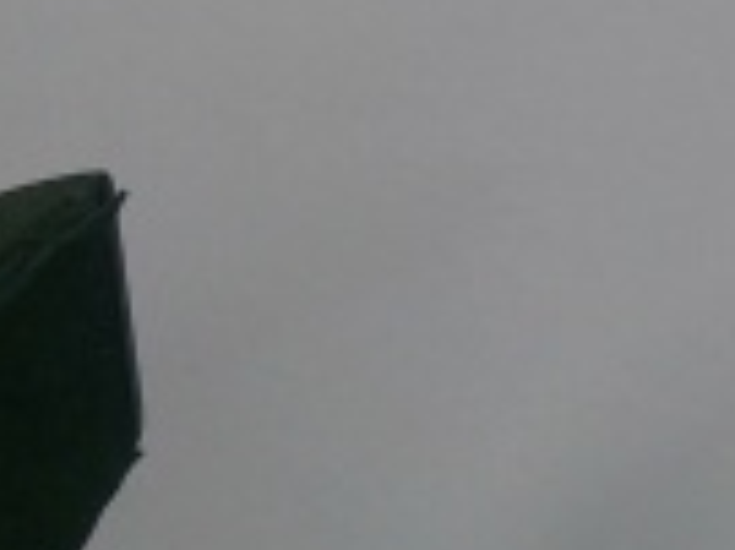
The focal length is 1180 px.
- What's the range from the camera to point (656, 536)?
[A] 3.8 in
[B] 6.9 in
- B
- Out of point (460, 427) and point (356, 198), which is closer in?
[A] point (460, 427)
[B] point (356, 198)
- A
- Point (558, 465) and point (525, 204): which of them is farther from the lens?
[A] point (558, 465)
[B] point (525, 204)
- B
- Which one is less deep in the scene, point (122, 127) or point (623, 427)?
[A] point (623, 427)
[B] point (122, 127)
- A
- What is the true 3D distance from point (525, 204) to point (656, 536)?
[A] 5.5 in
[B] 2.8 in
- B
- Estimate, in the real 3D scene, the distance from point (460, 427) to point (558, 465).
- 0.7 in
